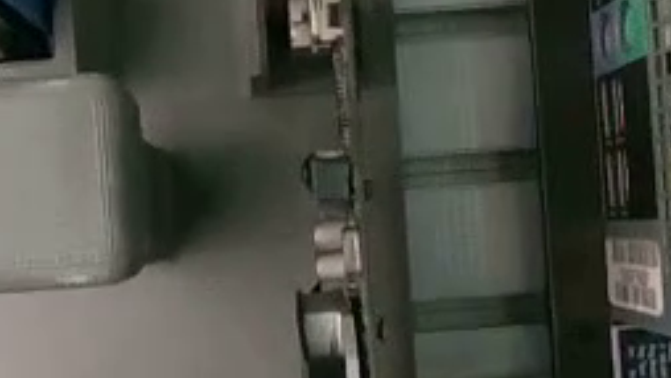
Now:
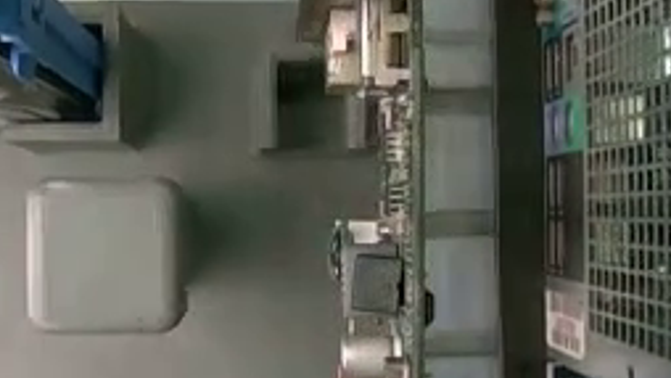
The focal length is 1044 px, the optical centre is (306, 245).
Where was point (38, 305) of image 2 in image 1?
out of view
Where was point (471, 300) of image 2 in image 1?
[513, 258]
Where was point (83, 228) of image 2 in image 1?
out of view
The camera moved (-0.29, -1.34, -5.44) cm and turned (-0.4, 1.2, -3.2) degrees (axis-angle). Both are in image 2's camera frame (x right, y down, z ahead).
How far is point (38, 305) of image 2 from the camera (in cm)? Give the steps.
Same point in image 1: out of view, so can't triangulate
Depth by eye: about 19.4 cm
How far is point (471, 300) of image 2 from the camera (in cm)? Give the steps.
Same point in image 1: (513, 258)
Lens distortion: small
Corrected for the turn = (513, 258) rotated by (0.4, -1.2, 3.2) degrees = (490, 262)
Parallax in y = 262 - 300 = -38 px
Pixels from centre = 262 - 245 = 17 px
Depth = (focal length * move down - pixels from centre * move ahead) / parallax = (1044 * (-1.34) - 17 * (-5.44)) / (-38) = (-1398.96 - (-92.48)) / (-38) = -1306.48 / (-38) = 34.4 cm
